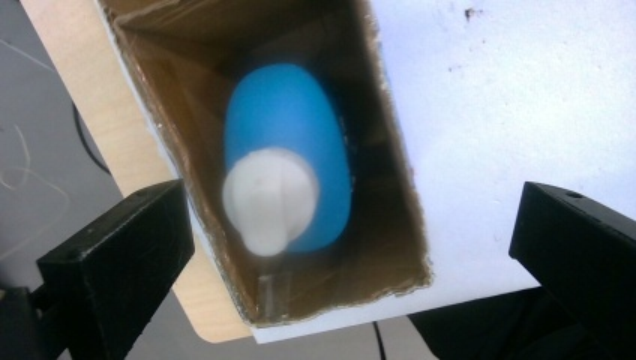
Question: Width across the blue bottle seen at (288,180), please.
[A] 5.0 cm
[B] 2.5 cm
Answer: [A]

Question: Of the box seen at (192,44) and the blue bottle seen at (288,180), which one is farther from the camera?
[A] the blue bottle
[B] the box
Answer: [B]

